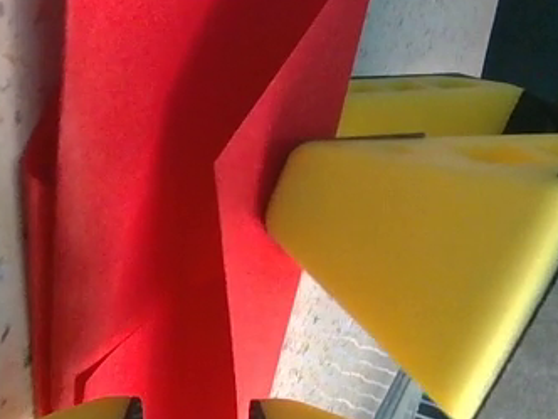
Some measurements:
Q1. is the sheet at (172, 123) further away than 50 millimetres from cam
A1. Yes.

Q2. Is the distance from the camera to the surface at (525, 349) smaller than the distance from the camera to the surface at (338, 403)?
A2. Yes.

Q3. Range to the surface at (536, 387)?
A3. 92 millimetres.

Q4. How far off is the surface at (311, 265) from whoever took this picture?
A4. 99 millimetres.

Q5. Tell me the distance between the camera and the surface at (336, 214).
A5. 96 millimetres.

